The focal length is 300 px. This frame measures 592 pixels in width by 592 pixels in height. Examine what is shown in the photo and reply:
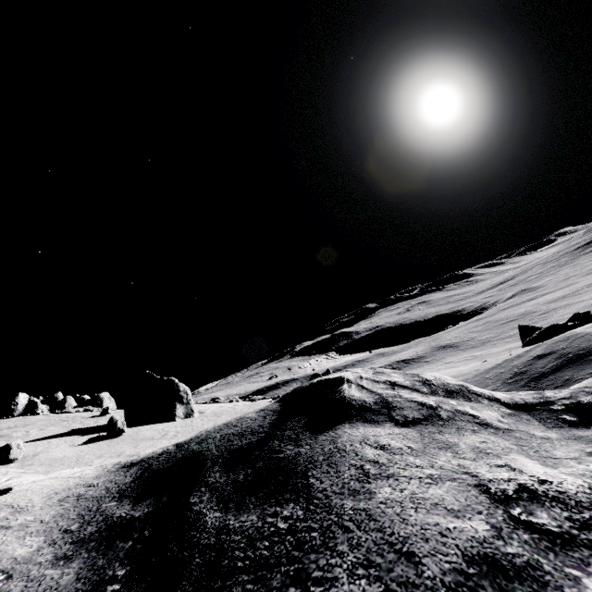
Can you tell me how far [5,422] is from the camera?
1873 centimetres

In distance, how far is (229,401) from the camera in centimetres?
2694

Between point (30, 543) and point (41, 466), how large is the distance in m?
6.46

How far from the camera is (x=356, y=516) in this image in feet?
8.45

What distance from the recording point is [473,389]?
5.26 m

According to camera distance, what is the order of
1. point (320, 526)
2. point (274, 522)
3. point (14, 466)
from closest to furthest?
point (320, 526), point (274, 522), point (14, 466)

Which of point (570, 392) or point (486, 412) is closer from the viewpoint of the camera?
point (486, 412)

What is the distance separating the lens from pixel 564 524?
90.7 inches

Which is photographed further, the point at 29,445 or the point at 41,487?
the point at 29,445

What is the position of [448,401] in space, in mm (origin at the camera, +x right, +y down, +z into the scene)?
(2402, 1672, 4672)

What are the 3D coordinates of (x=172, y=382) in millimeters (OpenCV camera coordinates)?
(-6509, 4559, 15602)

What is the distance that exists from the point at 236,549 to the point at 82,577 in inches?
70.8

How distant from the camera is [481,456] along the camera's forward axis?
3.29 m

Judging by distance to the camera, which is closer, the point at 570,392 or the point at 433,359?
the point at 570,392

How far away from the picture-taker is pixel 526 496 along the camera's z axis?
8.51ft

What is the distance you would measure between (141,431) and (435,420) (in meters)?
12.4

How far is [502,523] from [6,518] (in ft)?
20.0

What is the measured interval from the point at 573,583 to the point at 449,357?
192 feet

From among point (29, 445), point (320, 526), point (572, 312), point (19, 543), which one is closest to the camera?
point (320, 526)

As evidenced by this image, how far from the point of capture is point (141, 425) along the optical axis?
45.6 feet

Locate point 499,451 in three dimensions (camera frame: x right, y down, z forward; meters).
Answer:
(2.32, 1.78, 3.38)

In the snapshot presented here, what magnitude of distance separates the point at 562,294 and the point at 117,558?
9397 centimetres

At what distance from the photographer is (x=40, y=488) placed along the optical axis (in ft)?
16.1
